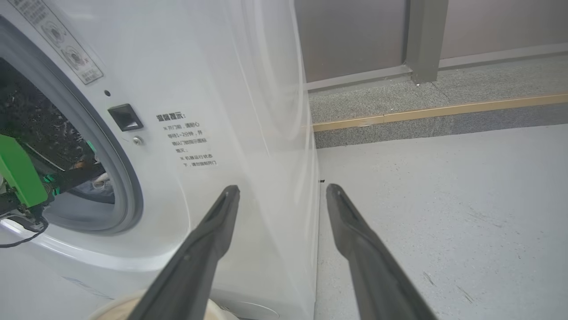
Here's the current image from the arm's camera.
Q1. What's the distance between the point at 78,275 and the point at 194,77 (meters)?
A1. 0.557 meters

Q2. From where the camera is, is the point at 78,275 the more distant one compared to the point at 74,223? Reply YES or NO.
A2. YES

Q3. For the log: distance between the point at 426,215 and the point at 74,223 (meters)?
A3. 0.763 meters

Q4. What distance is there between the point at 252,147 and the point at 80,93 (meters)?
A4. 0.147 meters

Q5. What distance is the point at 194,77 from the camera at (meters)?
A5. 0.131 meters

